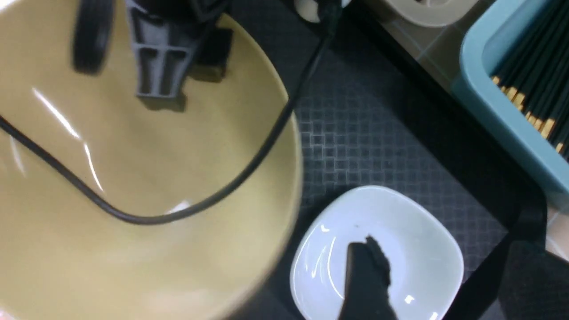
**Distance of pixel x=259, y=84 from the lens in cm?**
27.7 centimeters.

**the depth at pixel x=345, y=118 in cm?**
35.4 centimeters.

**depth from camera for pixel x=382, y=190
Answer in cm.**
32.2 centimeters.

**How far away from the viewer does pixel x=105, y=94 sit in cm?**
31.6 centimeters.

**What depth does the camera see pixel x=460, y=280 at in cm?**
32.3 centimeters.

